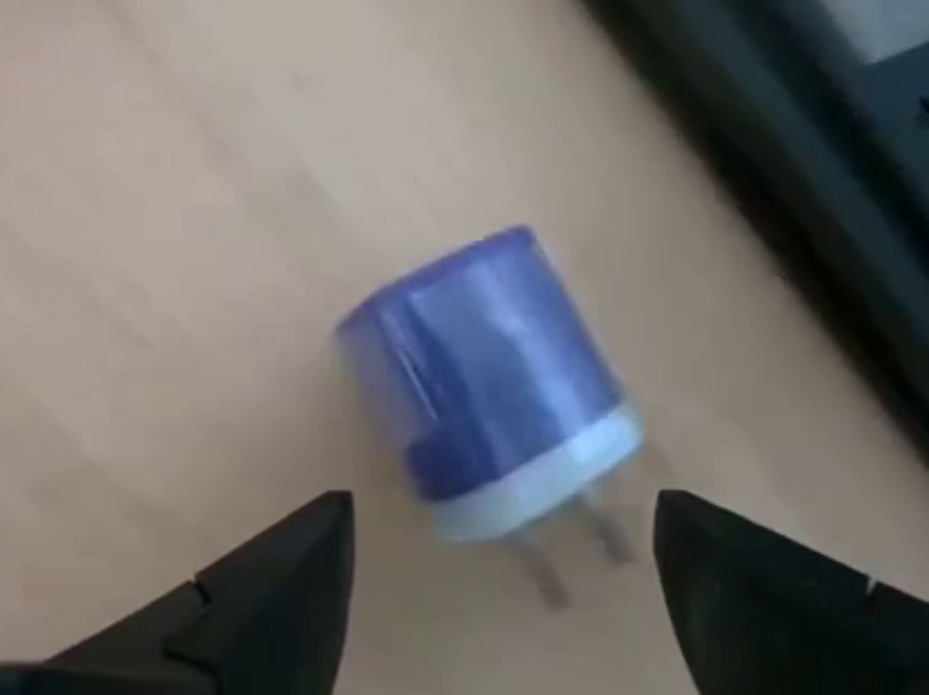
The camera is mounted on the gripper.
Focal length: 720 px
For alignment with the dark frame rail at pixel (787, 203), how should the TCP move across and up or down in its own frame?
right by 1.9 in, up by 1.7 in
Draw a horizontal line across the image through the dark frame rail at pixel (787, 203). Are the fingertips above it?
no
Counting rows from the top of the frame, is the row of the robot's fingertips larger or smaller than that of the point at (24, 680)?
smaller
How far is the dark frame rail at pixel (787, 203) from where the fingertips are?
about 2.7 in
